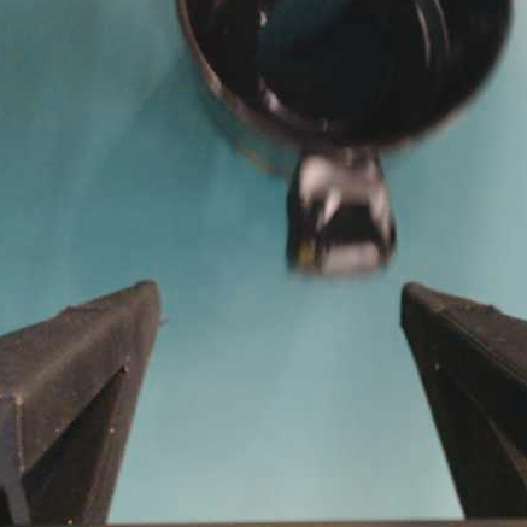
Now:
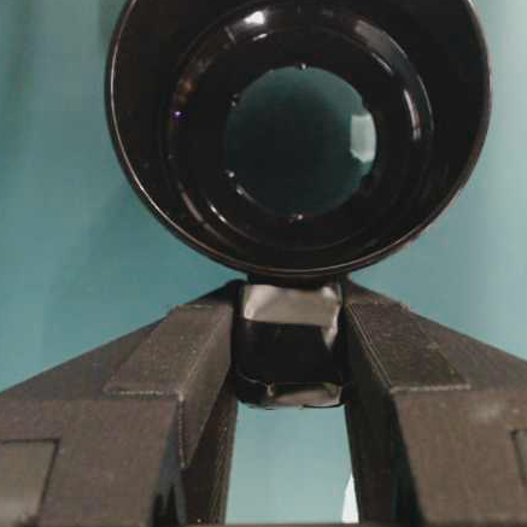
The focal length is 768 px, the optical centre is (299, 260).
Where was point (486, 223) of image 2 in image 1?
out of view
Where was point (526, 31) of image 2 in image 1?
out of view
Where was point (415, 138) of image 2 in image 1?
moved
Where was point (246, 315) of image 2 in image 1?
moved
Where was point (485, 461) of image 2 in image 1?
on the gripper
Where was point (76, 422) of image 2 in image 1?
on the gripper
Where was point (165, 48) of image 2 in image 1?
out of view
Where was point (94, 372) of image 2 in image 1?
on the gripper
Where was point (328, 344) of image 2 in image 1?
moved
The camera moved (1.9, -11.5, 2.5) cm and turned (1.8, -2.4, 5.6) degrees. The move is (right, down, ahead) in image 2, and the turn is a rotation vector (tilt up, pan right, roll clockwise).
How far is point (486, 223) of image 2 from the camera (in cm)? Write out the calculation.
In image 1: out of view, so can't triangulate
Estimated depth ≈ 20.4 cm
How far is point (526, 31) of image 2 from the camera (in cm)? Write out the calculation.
In image 1: out of view, so can't triangulate
Estimated depth ≈ 20.7 cm
